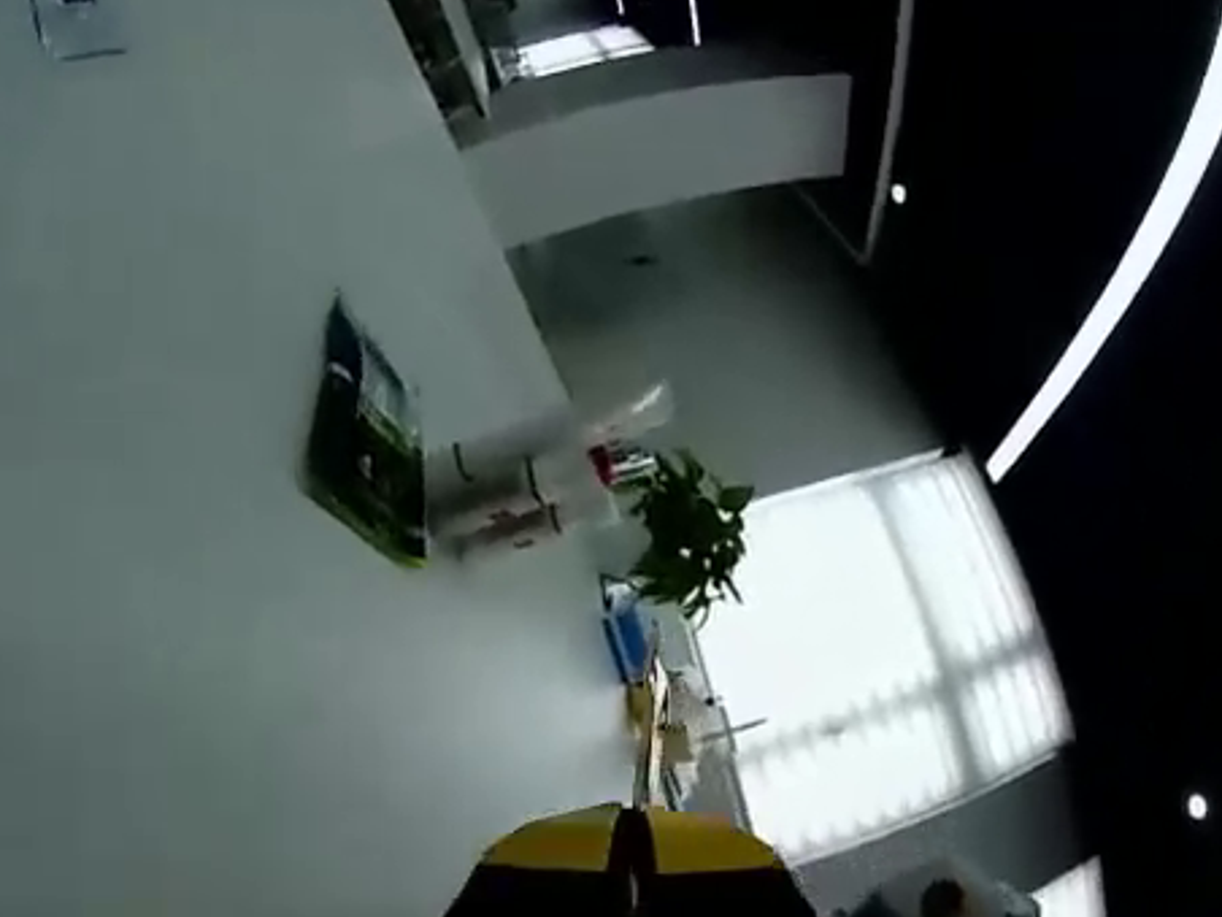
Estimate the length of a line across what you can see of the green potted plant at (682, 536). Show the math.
Actual span ≈ 23.6 cm
Edges: (646, 532), (746, 545)
Apparent span = √((746 - 646)² + (545 - 532)²) = 101 px
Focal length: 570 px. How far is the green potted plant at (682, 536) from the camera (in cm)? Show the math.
Depth = focal length · actual span / apparent span = 570 · 23.6 / 101 = 133.2 cm
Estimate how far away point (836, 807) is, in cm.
231.0
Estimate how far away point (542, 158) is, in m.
2.216
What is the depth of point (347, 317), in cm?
30.6
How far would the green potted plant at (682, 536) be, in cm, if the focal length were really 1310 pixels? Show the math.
Depth = focal length · actual span / apparent span = 1310 · 23.6 / 101 = 306.1 cm
